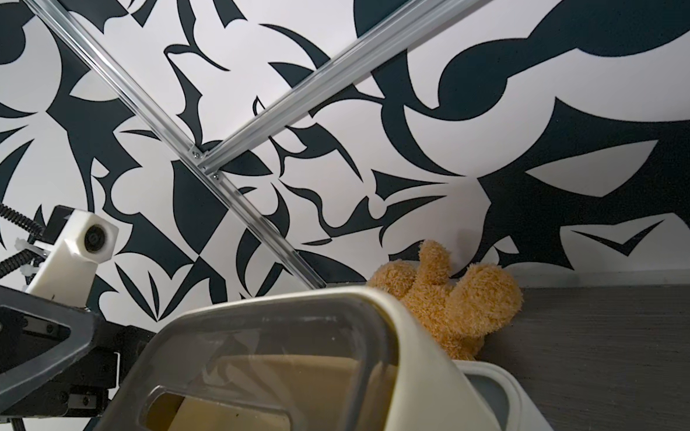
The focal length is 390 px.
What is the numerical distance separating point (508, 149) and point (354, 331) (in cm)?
48.3

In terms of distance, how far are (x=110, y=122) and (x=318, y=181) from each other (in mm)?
424

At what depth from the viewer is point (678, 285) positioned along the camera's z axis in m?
0.559

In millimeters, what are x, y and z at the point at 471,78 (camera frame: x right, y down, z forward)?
(133, -139, 511)

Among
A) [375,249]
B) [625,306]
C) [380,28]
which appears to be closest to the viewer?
[380,28]

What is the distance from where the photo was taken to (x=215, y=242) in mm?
839

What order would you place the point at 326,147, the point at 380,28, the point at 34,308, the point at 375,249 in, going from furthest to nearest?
1. the point at 375,249
2. the point at 326,147
3. the point at 380,28
4. the point at 34,308

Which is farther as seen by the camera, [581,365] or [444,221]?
[444,221]

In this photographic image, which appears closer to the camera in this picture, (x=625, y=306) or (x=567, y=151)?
(x=567, y=151)

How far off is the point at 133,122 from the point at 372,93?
1.616ft

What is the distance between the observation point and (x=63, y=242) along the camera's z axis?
24.1 cm

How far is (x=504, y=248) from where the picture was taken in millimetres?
683

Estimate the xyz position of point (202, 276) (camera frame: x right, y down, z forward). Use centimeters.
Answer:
(-31.2, 12.3, 80.2)

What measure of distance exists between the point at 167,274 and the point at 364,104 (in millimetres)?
489

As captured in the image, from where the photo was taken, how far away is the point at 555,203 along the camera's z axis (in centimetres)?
59.0

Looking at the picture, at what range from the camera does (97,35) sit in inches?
26.82

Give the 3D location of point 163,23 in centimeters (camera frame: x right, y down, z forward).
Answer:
(-28.7, -28.2, 60.5)

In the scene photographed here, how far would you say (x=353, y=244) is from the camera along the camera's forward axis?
2.787 feet

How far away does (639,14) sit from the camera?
1.384ft

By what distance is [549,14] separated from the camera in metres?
0.442

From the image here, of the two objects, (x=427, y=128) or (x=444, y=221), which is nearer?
(x=427, y=128)

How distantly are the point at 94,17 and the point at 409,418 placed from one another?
31.83 inches

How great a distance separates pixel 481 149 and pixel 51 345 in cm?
52.8
